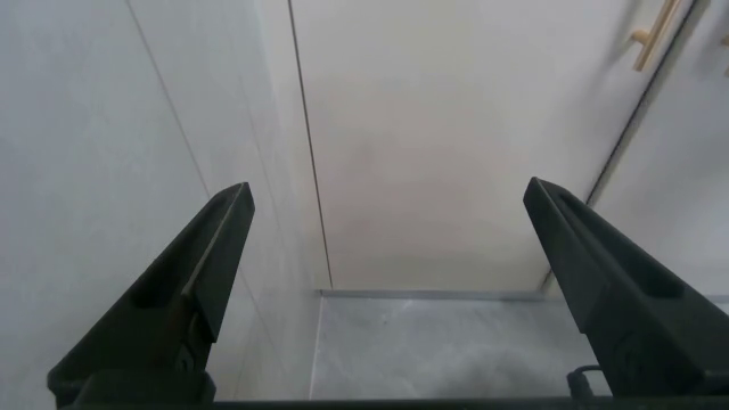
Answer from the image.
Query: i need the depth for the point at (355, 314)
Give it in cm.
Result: 80.8
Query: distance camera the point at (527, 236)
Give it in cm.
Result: 61.3
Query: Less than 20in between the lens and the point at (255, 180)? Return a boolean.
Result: true
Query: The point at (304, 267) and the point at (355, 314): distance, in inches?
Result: 9.6
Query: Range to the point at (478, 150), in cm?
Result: 49.3
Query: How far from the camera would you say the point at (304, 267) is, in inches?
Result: 24.4
